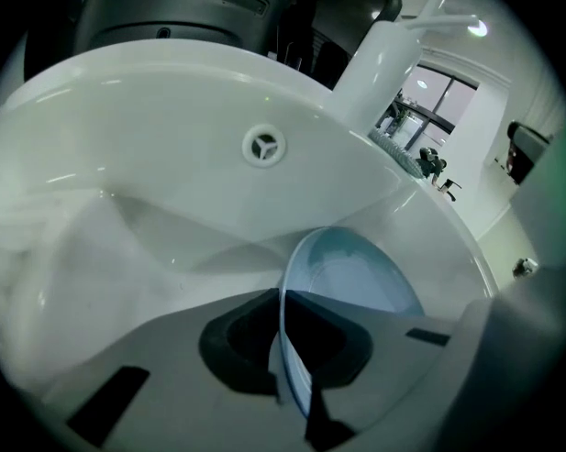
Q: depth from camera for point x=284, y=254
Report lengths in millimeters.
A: Around 160 mm.
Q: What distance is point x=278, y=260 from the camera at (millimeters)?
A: Around 162 mm.
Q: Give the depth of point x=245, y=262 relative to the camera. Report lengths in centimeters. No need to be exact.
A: Around 15 cm.
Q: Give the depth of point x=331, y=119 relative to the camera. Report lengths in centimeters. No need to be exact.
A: Around 11 cm.
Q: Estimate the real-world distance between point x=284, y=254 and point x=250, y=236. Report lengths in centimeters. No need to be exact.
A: Around 5 cm.
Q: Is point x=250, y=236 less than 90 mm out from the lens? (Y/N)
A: N.
